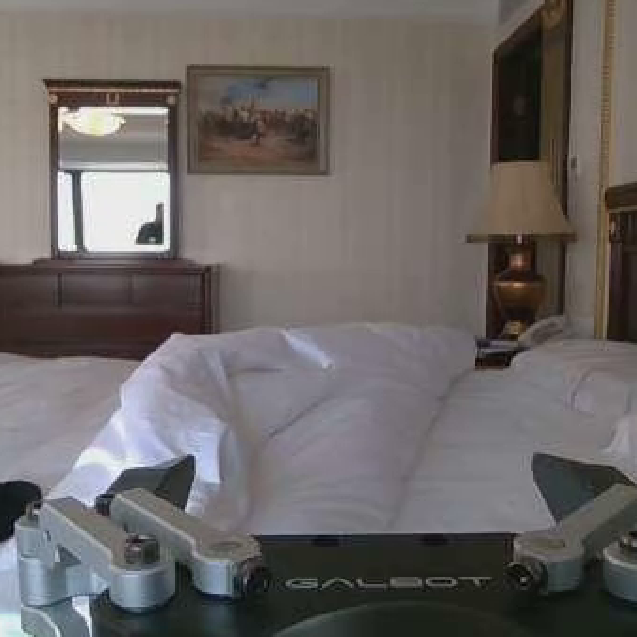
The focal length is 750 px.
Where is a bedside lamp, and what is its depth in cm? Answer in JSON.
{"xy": [524, 213], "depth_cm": 289.4}
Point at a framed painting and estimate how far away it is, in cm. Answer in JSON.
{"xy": [257, 119], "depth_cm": 416.7}
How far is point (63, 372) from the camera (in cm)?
196.2
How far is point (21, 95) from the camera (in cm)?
408.4
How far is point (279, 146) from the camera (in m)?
4.187
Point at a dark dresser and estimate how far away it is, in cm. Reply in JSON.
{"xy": [51, 308], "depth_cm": 371.8}
